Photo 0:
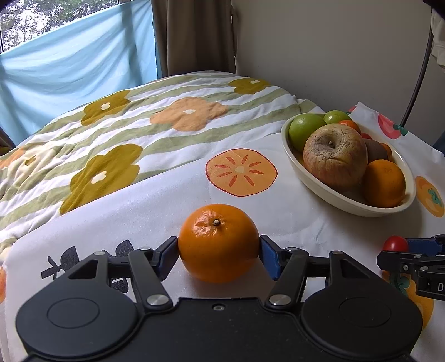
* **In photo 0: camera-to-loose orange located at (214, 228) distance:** 13.0 cm
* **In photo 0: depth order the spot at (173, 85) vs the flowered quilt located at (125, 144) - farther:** the spot at (173, 85)
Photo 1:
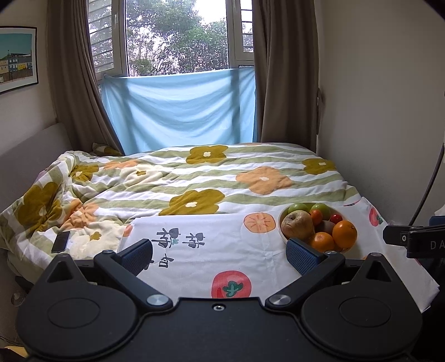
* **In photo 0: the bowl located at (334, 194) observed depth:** 17.1 cm
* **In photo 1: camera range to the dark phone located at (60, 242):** 70.7 cm
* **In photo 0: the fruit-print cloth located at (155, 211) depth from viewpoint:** 20.7 cm
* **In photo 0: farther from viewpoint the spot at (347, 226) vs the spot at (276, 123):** the spot at (276, 123)
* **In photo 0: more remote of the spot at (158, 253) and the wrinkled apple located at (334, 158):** the wrinkled apple located at (334, 158)
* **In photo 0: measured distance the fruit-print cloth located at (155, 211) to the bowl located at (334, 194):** 17.7 cm
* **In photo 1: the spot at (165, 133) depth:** 169.7 cm
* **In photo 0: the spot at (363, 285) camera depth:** 6.0 cm
